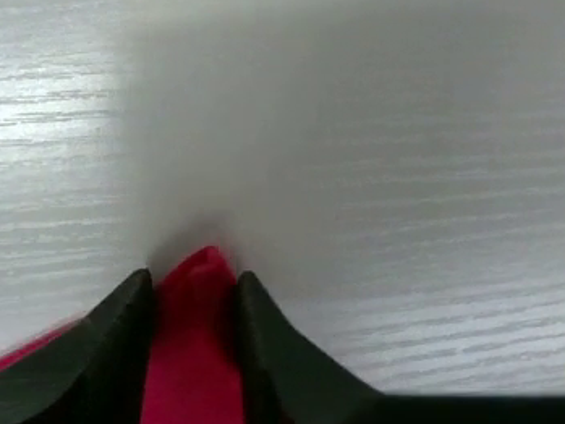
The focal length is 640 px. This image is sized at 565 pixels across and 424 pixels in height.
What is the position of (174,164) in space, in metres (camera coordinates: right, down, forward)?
(-0.026, -0.011, 0.149)

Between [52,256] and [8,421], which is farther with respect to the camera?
[52,256]

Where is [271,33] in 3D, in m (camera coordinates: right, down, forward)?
(-0.003, -0.040, 0.142)

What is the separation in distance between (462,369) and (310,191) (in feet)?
0.209

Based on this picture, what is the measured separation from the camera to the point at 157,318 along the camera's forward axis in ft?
0.460

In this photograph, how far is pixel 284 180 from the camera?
0.152m

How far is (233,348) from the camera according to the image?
0.473 ft

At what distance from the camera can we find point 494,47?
5.85 inches

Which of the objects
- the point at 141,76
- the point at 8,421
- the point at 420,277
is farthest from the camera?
the point at 420,277

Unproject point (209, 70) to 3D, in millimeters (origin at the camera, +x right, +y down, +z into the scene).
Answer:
(-17, -32, 143)

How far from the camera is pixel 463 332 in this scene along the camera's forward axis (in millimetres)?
169

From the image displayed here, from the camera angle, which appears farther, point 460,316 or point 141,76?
point 460,316

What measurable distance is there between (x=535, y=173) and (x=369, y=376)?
2.57 inches

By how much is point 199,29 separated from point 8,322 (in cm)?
8.7

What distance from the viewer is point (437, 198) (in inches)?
6.21

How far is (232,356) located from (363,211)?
0.047m

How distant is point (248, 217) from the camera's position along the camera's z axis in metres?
0.154

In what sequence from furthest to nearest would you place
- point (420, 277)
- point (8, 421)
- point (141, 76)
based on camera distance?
point (420, 277) → point (141, 76) → point (8, 421)

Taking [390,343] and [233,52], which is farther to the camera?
[390,343]

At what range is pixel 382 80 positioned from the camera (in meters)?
0.148

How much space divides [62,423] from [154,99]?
0.302ft

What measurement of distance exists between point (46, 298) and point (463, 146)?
109 mm

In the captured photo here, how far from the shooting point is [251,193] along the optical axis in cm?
15.2
